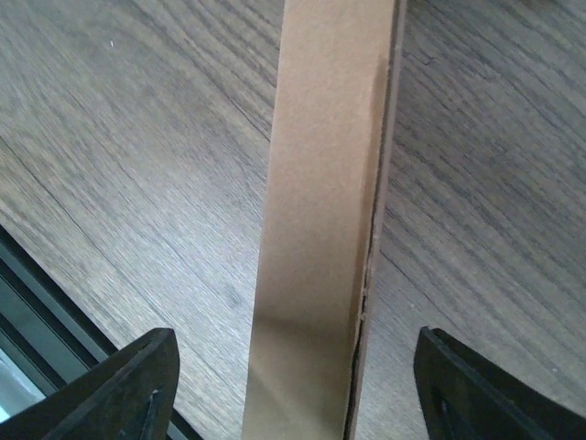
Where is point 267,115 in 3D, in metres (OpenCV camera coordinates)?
(-0.015, -0.068, 0.231)

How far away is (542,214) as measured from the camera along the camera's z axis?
0.21 meters

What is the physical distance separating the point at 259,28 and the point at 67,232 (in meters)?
0.19

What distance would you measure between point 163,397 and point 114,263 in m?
0.19

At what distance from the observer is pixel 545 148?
210 mm

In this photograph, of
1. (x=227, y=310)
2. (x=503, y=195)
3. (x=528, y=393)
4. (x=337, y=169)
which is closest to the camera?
(x=528, y=393)

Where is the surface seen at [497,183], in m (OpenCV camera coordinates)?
(0.125, -0.022, 0.214)

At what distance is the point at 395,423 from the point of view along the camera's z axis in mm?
227

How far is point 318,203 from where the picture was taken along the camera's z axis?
9.3 cm

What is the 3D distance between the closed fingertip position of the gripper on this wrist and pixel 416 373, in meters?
0.03

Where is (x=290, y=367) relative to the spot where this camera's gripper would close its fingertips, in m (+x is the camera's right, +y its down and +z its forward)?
(-0.002, 0.005, 0.001)

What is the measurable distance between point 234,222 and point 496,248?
0.16 m

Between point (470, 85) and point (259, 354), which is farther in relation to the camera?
point (470, 85)

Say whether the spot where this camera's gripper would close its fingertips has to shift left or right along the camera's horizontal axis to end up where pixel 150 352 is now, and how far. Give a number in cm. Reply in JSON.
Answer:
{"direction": "left", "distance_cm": 3.2}

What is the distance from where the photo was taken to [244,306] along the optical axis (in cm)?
23.7

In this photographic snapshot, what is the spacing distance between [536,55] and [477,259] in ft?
0.41

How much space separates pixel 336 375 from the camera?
9.1 centimetres

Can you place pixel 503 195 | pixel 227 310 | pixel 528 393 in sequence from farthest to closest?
pixel 227 310 → pixel 503 195 → pixel 528 393

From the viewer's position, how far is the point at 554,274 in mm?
212

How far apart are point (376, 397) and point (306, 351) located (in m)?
0.16

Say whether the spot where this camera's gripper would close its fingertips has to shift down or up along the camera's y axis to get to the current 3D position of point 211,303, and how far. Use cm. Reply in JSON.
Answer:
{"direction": "down", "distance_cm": 2.2}

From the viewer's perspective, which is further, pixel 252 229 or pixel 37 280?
pixel 37 280

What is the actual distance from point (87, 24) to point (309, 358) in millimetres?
271

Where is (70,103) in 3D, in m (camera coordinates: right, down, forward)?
(-0.155, -0.082, 0.248)

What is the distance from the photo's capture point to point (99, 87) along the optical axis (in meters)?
0.24

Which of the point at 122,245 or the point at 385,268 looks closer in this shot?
the point at 385,268

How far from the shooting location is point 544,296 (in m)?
0.21
